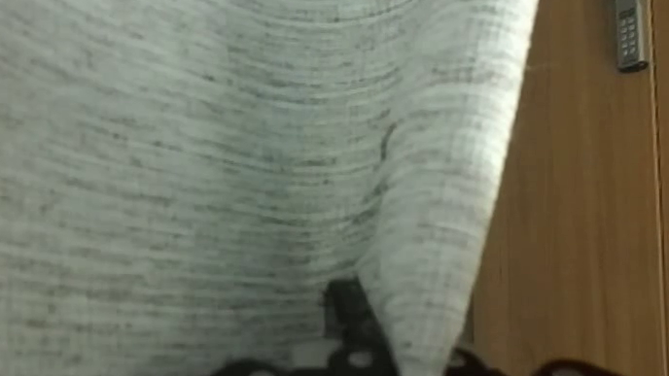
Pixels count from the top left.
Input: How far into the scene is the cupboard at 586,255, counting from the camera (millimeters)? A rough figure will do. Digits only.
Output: 1175
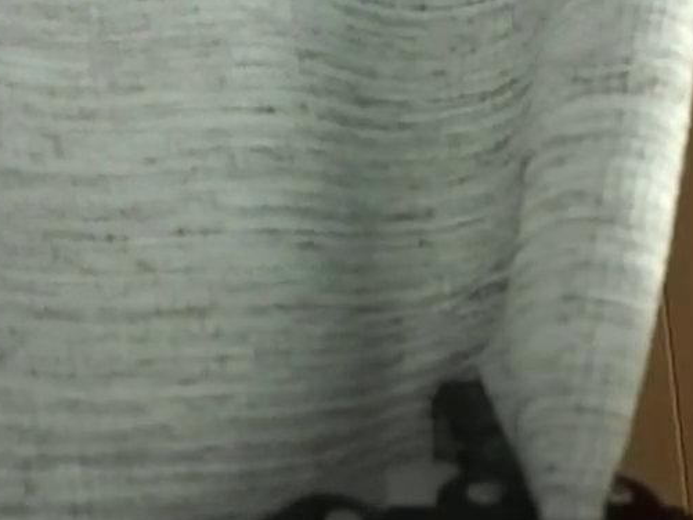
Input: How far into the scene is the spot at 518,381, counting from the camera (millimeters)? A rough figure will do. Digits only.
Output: 144
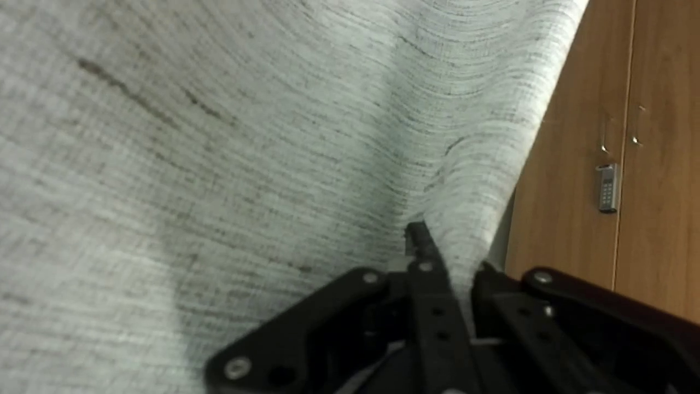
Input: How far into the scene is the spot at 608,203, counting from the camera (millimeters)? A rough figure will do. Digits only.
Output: 1048
